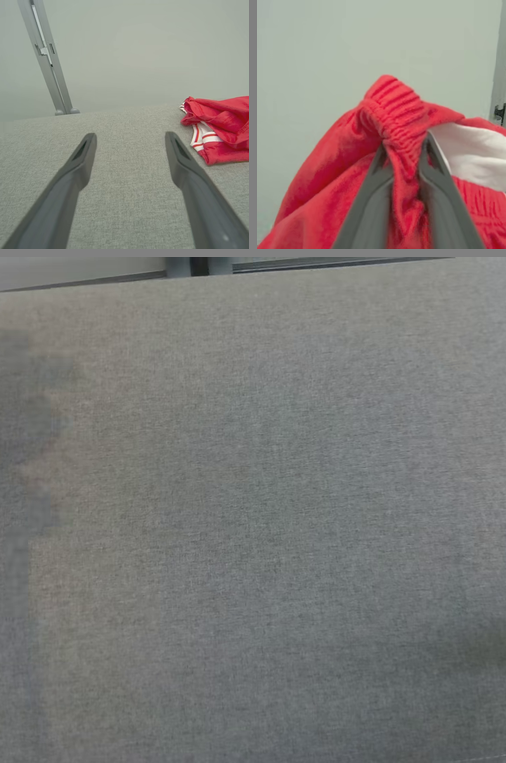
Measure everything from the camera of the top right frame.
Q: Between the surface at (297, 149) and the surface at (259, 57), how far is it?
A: Approximately 8.4 inches
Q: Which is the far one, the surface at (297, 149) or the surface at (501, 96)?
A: The surface at (297, 149)
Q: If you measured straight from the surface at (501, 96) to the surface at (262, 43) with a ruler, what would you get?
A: Approximately 19.5 inches
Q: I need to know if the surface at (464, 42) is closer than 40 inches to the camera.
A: Yes
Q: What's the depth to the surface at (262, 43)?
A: Approximately 19.0 inches
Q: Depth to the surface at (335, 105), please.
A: Approximately 20.8 inches
